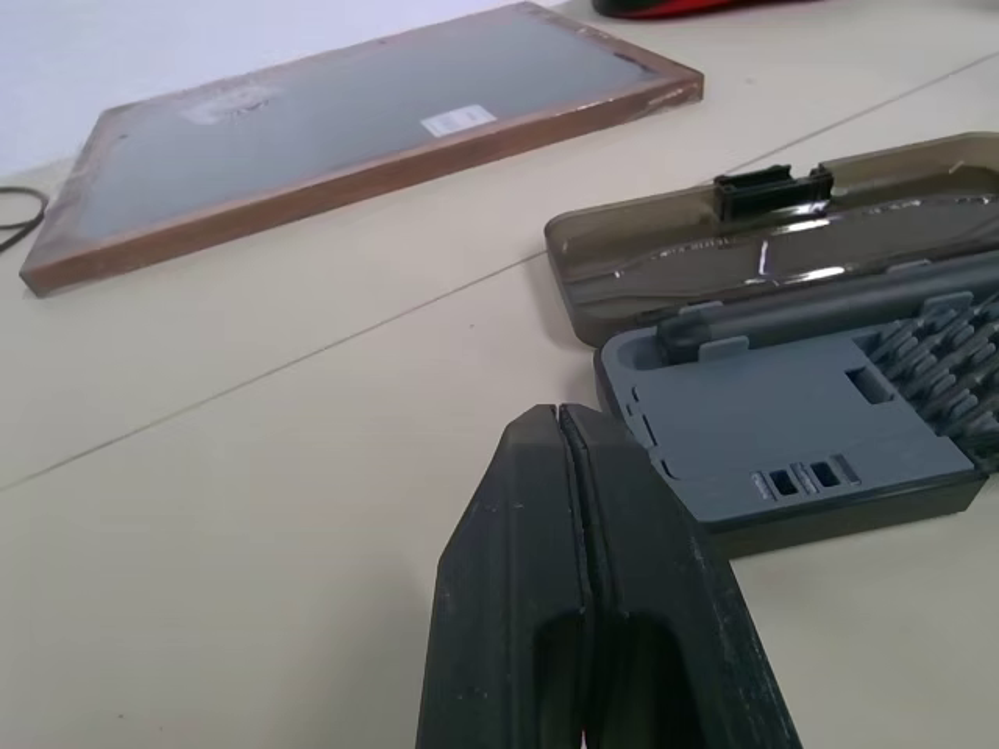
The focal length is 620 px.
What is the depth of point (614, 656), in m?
0.060
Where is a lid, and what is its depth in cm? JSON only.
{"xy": [765, 233], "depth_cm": 23.5}
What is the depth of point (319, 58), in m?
0.513
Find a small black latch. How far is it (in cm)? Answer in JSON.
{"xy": [765, 191], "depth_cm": 23.6}
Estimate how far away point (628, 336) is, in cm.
18.6
